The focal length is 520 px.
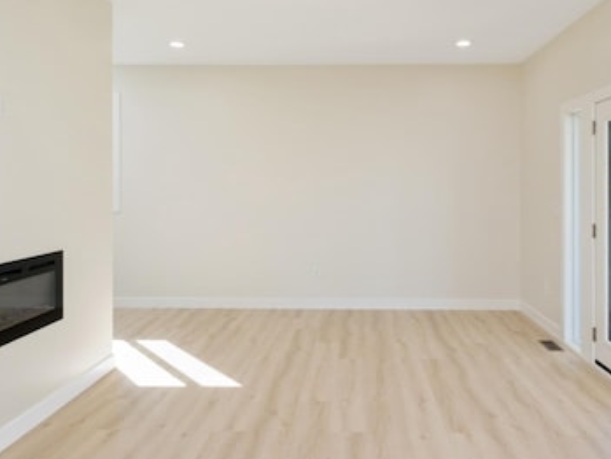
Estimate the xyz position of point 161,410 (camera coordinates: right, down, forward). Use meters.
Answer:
(-0.86, 1.10, 3.33)

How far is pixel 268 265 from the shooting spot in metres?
5.97

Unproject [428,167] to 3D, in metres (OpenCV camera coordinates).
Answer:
(1.39, -0.71, 5.72)

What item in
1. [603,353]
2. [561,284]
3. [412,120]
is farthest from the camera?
[412,120]

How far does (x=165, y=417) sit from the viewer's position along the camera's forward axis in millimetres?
3222

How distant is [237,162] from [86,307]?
2.65m

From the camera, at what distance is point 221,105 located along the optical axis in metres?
5.90

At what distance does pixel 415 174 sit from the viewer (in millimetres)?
5747

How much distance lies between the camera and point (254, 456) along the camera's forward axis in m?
2.72

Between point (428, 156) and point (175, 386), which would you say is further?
point (428, 156)

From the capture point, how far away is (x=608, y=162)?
3580 mm

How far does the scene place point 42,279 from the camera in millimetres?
3249

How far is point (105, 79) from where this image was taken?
12.7 feet

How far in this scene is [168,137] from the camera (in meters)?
5.97

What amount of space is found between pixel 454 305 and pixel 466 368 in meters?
1.94

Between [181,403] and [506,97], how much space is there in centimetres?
451

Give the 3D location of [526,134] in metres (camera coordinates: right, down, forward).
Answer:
(2.40, -1.04, 5.40)

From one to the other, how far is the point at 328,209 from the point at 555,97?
263 centimetres

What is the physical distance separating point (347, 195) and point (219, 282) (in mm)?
1758

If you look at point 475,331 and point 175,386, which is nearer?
point 175,386

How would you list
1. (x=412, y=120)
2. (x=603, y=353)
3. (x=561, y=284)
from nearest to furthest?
(x=603, y=353)
(x=561, y=284)
(x=412, y=120)

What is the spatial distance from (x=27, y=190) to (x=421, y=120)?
403 centimetres

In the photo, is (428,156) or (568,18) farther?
(428,156)
